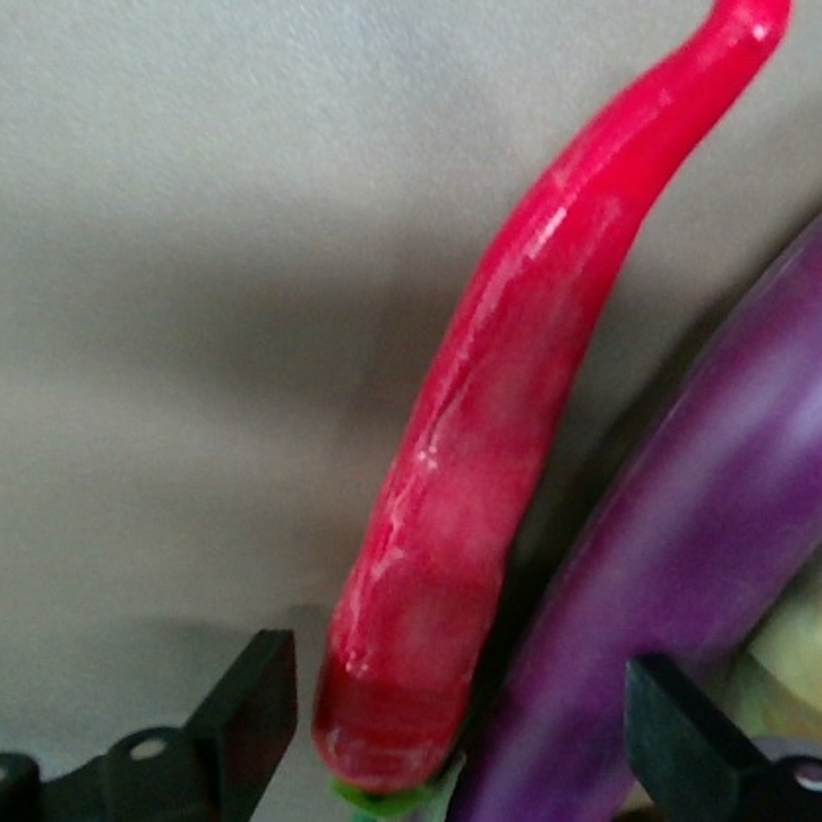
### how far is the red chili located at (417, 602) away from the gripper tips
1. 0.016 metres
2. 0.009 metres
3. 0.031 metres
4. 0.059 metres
3

